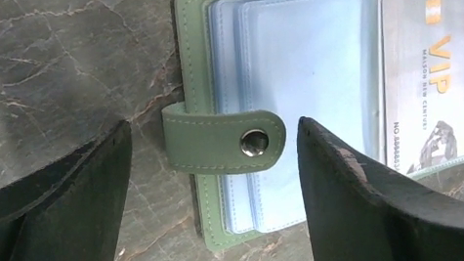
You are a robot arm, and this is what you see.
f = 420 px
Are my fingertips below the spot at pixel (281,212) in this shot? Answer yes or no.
No.
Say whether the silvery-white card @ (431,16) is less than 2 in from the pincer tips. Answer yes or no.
no
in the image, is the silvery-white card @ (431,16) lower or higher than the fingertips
In the image, the silvery-white card @ (431,16) appears higher than the fingertips.
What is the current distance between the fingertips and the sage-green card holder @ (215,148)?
It's 0.9 cm.
